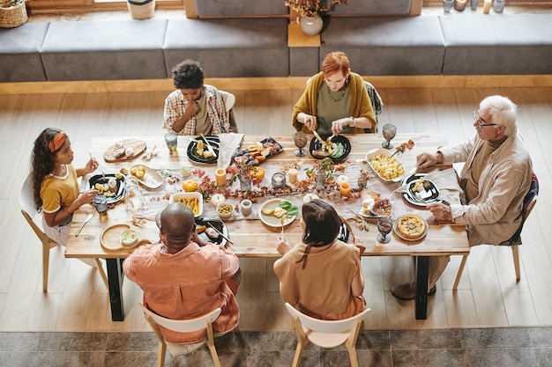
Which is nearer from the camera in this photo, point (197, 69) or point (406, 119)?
point (197, 69)

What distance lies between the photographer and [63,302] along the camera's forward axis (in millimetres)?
3977

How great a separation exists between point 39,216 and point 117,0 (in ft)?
8.48

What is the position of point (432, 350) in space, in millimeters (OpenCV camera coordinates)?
(949, 1015, 3645)

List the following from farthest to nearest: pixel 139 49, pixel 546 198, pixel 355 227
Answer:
pixel 139 49 > pixel 546 198 > pixel 355 227

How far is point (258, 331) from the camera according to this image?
378 centimetres

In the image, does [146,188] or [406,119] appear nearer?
[146,188]

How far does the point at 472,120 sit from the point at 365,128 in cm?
151

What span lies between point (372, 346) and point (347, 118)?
4.92ft

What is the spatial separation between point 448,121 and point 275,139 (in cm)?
203

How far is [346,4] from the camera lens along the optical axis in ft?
17.9

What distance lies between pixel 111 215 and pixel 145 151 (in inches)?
22.4

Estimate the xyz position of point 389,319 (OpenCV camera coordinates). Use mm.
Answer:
(719, 862, 3816)

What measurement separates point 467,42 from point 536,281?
2288mm

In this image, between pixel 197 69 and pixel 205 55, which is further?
pixel 205 55

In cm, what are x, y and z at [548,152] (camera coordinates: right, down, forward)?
(223, -25, 493)

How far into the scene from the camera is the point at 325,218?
2.78 metres

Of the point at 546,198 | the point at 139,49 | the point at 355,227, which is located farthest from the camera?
the point at 139,49

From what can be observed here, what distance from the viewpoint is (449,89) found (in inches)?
219

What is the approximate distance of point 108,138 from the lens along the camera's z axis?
13.2 feet

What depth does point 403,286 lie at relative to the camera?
12.9 ft

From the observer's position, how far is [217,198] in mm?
3549

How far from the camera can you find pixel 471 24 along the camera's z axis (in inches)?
216
